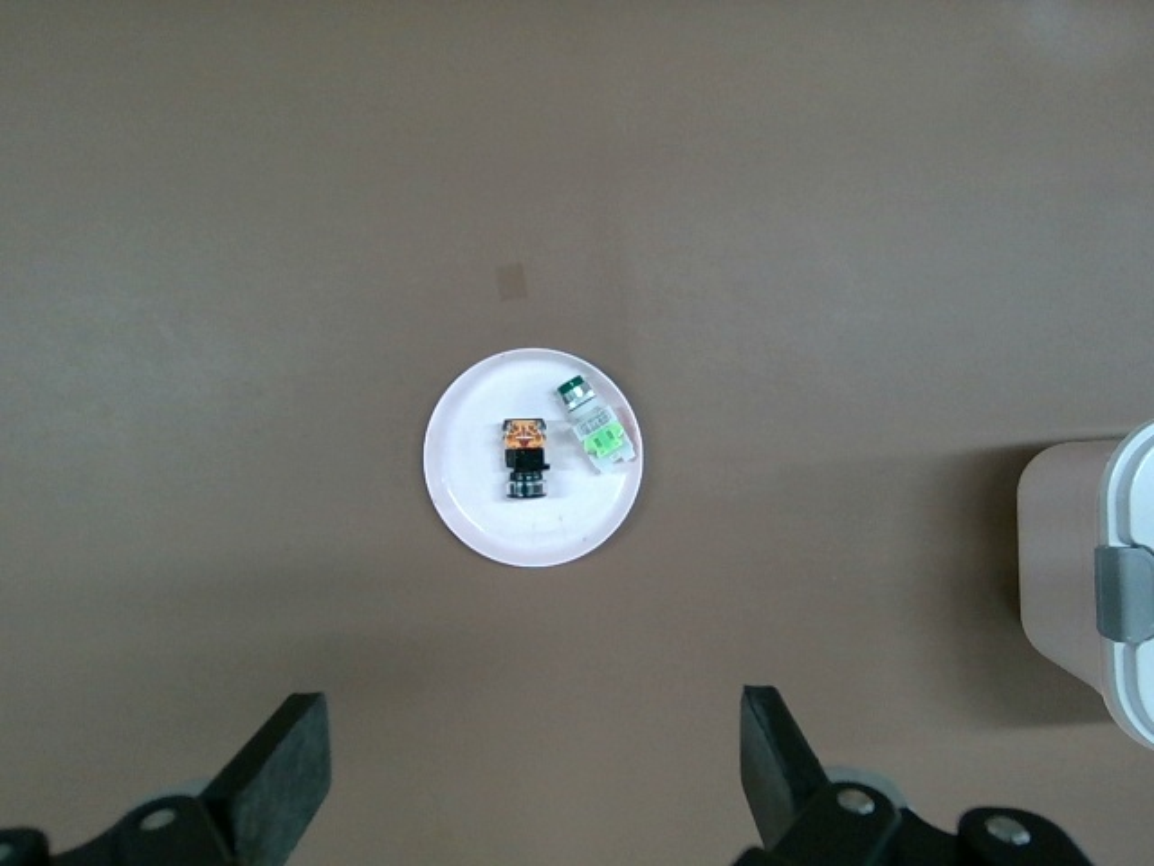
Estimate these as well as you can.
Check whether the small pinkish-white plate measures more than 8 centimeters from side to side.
yep
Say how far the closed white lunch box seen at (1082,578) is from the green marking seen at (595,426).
38.8 centimeters
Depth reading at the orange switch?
58.0 centimeters
